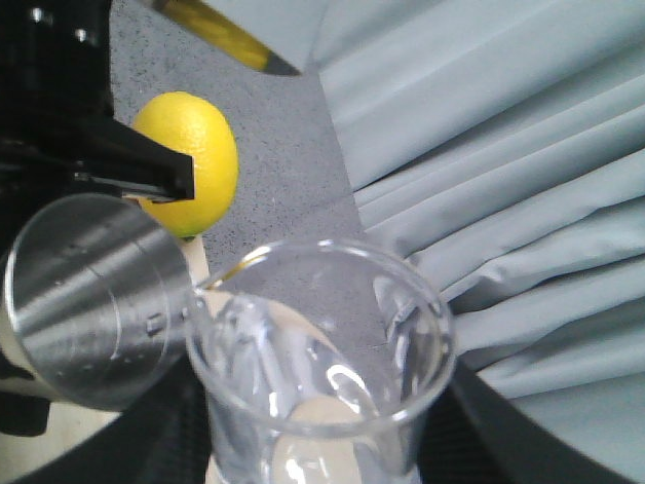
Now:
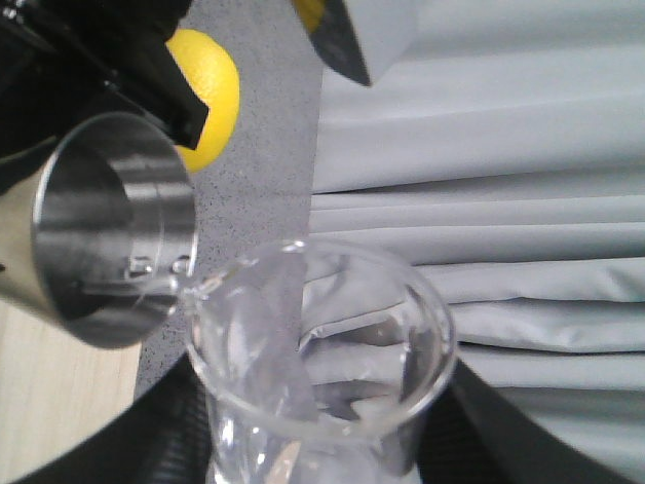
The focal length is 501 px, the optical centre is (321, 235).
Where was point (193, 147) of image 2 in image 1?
[191, 197]
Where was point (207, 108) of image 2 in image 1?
[190, 156]
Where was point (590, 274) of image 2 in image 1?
out of view
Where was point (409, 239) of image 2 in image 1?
[461, 197]
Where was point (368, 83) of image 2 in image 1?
[294, 73]
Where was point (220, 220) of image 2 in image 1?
hidden
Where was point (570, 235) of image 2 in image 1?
[625, 127]
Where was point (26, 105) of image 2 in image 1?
moved
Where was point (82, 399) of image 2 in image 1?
hidden
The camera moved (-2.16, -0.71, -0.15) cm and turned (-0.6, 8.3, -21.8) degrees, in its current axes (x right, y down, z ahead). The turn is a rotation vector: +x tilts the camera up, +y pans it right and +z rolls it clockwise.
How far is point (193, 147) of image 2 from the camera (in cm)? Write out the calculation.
Same point in image 1: (191, 197)
Lens distortion: small
Without the rotation = (191, 197) rotated by (0.6, -8.3, 21.8) degrees = (138, 128)
Shift in x = 138 - 193 = -55 px
Pixels from centre = 138 - 321 = -183 px
Depth = (focal length * move right - pixels from centre * move ahead) / shift = (501 * (-2.16) - (-183) * (-0.15)) / (-55) = (-1082.16 - 27.45) / (-55) = -1109.61 / (-55) = 20.2 cm
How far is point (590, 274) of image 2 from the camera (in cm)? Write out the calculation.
Same point in image 1: out of view, so can't triangulate
Estimated depth ~ 52.1 cm
